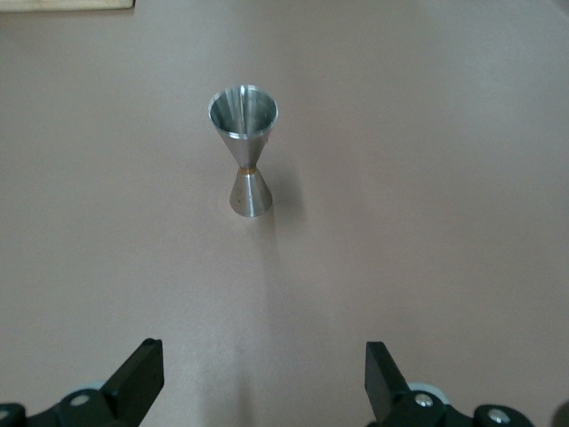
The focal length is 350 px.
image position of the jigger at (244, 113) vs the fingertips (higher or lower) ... Higher.
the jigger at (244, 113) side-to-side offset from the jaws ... Left: 0.02 meters.
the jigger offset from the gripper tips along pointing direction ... 0.10 meters.
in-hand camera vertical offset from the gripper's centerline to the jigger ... Up: 0.13 meters.
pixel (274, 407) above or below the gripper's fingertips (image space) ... Below.
